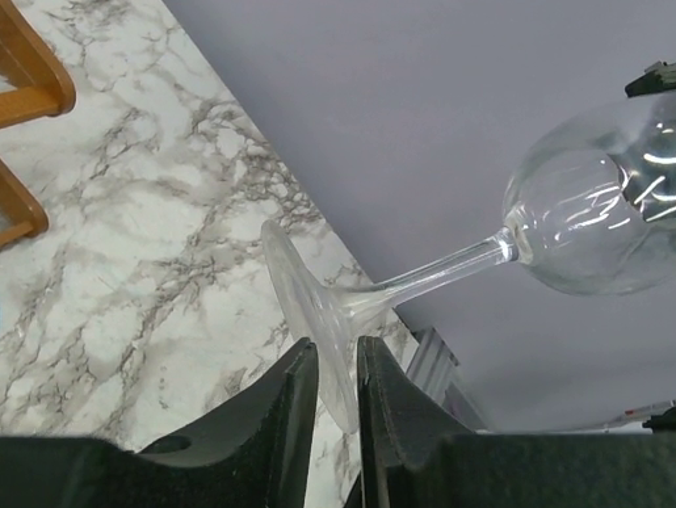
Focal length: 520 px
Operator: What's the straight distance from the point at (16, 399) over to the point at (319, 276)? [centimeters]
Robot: 41.2 cm
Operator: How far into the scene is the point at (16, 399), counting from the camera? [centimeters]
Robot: 42.0 cm
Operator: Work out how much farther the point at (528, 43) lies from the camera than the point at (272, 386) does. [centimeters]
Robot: 51.9 cm
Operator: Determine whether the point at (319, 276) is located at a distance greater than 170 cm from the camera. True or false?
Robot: false
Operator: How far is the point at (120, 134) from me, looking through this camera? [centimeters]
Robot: 60.1 cm
